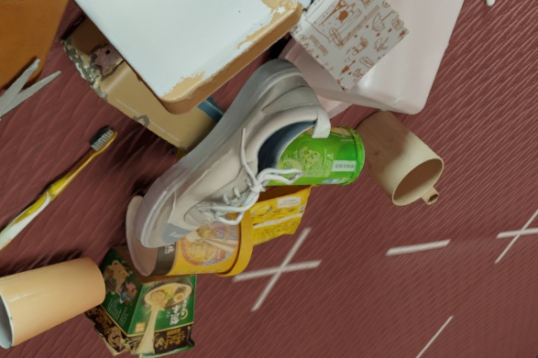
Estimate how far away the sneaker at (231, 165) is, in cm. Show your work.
Opposite edges: (298, 69), (139, 245)
Actual size parallel to the image plane ~ 23.0 cm
Size in pixels = sqrt((298 - 139)**2 + (245 - 69)**2) = 237 px
Focal length ~ 840 px
Depth = focal length * actual size / size in pixels = 840 * 23.0 / 237 = 81.5 cm
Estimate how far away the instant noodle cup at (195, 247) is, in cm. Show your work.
Opposite edges: (125, 234), (252, 234)
Actual size parallel to the image plane ~ 14.7 cm
Size in pixels = 252 - 125 = 127 px
Depth = focal length * actual size / size in pixels = 840 * 14.7 / 127 = 97.2 cm
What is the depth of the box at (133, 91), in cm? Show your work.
Opposite edges: (67, 35), (206, 134)
Actual size parallel to the image plane ~ 16.1 cm
Size in pixels = sqrt((206 - 67)**2 + (134 - 35)**2) = 171 px
Depth = focal length * actual size / size in pixels = 840 * 16.1 / 171 = 79.1 cm
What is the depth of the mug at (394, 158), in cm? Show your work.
Opposite edges: (357, 125), (437, 198)
Actual size parallel to the image plane ~ 14.6 cm
Size in pixels = sqrt((437 - 357)**2 + (198 - 125)**2) = 108 px
Depth = focal length * actual size / size in pixels = 840 * 14.6 / 108 = 113.6 cm
